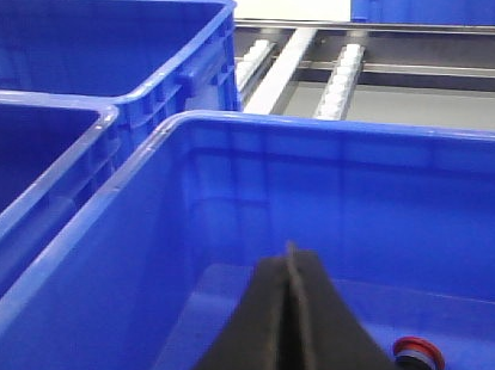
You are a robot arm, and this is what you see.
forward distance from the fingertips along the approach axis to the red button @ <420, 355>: 9.8in.
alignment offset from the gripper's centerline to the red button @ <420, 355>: Right by 3.9in / down by 8.9in.
